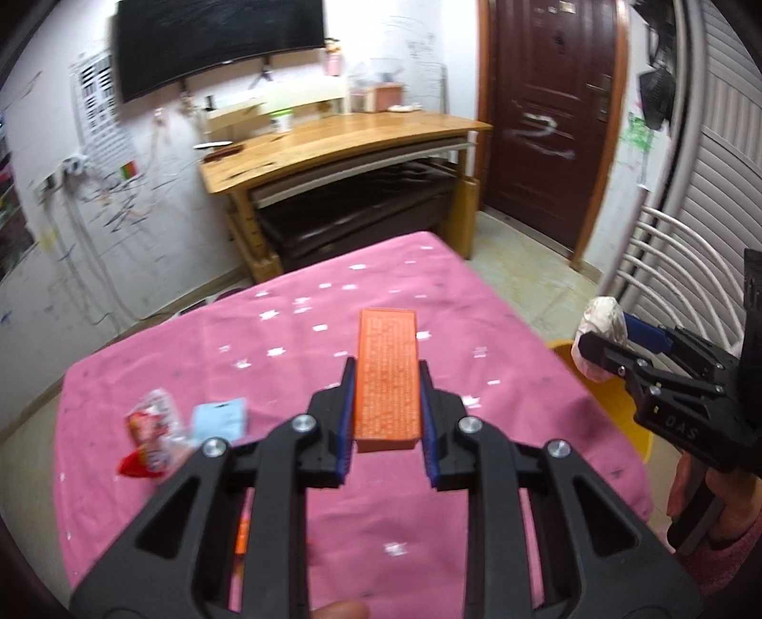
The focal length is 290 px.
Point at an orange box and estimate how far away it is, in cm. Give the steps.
Position in the image: (387, 396)
Endpoints: (356, 380), (418, 380)
Span in the image = 418 − 356 = 62 px
Real span ≈ 2.3 cm
Depth = focal length × real span / span in the image = 290 × 2.3 / 62 = 10.8 cm
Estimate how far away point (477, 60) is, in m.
1.29
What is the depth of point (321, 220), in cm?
99.6
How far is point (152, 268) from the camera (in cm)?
113.4
